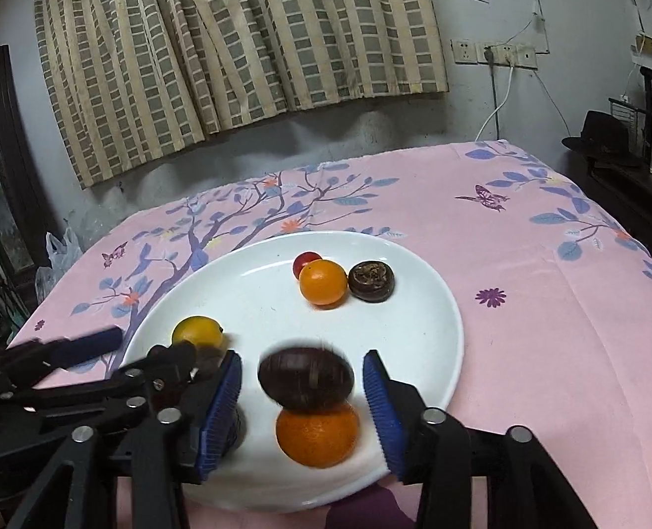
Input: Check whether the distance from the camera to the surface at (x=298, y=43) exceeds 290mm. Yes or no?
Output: Yes
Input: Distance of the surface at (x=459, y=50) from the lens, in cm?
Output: 75.0
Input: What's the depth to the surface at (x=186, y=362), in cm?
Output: 14.2
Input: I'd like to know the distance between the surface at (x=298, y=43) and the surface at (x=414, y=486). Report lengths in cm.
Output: 95.3
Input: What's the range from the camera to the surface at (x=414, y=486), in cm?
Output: 12.4
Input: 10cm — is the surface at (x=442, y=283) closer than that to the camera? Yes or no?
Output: No
